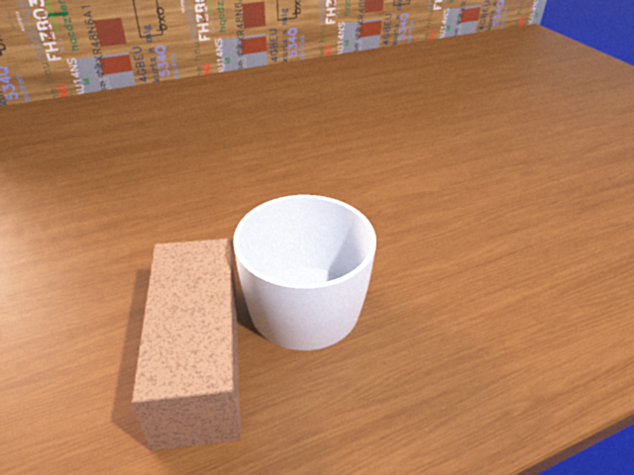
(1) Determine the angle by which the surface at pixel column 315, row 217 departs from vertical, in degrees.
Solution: 3°
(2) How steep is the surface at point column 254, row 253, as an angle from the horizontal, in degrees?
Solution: 85°
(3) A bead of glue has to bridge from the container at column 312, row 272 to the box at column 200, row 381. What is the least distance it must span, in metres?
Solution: 0.005 m
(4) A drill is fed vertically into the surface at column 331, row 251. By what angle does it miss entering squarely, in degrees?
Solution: 83°
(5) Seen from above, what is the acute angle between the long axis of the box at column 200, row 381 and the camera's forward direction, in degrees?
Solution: 9°
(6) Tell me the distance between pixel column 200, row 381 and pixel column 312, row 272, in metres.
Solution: 0.188 m
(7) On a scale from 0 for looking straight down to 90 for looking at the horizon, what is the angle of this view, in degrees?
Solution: 50°
